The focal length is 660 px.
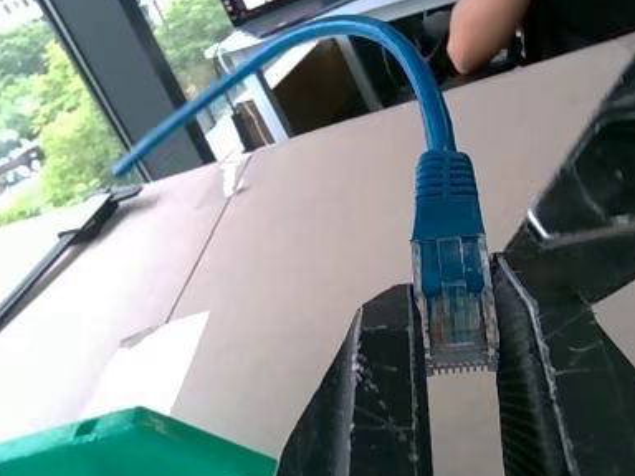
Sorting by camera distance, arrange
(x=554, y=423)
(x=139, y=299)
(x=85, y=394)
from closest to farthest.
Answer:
(x=554, y=423) < (x=85, y=394) < (x=139, y=299)

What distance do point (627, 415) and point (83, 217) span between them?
2.031 feet

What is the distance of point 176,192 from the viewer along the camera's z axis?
0.639 meters

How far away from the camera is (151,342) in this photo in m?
0.414

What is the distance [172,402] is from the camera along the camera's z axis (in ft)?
1.152

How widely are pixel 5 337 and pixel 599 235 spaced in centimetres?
50.1

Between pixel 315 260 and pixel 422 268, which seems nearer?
pixel 422 268

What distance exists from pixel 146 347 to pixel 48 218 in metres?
0.359

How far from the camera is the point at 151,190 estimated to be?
671 millimetres

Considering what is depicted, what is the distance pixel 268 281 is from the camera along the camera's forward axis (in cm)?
41.7

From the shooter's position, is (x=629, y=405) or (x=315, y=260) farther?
(x=315, y=260)

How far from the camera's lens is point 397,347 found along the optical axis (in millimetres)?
76

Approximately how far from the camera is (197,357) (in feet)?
1.238

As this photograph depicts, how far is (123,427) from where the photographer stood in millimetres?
203

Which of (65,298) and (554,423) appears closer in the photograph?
(554,423)

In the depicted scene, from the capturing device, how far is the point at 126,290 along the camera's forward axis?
49.7 cm

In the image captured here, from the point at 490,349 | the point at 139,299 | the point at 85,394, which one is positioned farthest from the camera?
the point at 139,299

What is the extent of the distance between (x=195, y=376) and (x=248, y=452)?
6.36 inches

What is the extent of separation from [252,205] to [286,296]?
16.1 cm

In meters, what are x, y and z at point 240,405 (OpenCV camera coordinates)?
(-0.037, 0.083, 0.324)

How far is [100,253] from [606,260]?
54.0cm

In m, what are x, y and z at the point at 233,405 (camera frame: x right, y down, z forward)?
(-0.041, 0.083, 0.326)

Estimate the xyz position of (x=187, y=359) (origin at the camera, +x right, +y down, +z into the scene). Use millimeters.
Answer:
(-73, 70, 380)
